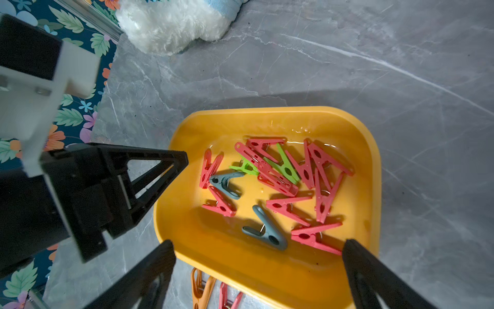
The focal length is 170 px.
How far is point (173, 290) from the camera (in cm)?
26.2
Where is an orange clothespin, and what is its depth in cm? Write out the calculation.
Position in the image: (201, 296)
Edge pixels: (191, 287), (211, 294)
Size in the image = √((211 - 191)² + (294 - 287)²) = 21 px
Actual size ≈ 2.9 cm
Depth = focal length × actual size / size in the image = 170 × 2.9 / 21 = 23.5 cm
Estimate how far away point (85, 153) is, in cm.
11.6
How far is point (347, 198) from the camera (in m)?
0.18
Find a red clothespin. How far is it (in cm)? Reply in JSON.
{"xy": [302, 235], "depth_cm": 19.1}
